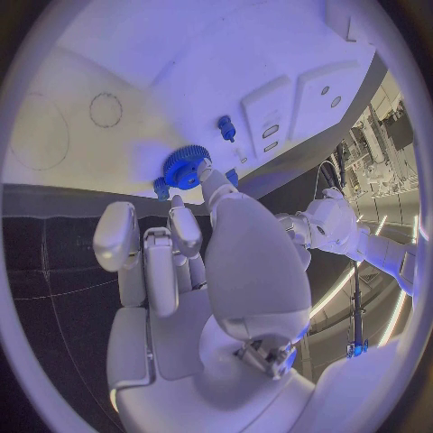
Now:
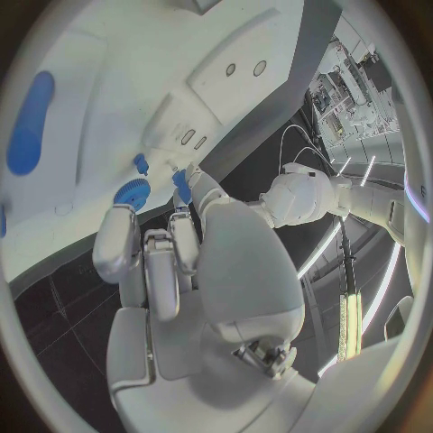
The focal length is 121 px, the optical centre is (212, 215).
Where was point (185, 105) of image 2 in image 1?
[289, 96]
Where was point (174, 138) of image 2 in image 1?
[263, 123]
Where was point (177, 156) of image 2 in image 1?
[247, 149]
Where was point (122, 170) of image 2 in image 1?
[204, 120]
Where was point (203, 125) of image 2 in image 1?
[283, 128]
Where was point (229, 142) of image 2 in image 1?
[279, 163]
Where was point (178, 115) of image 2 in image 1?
[281, 101]
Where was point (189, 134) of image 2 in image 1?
[273, 130]
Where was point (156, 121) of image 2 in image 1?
[267, 91]
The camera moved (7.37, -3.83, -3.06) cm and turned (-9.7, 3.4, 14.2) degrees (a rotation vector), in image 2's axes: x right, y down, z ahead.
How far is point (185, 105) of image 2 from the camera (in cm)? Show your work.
Match in image 1: (289, 96)
Lens distortion: too large to triangulate
Depth ≈ 10.3 cm
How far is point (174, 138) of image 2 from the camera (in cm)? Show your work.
Match in image 1: (263, 123)
Lens distortion: too large to triangulate
Depth ≈ 13.1 cm
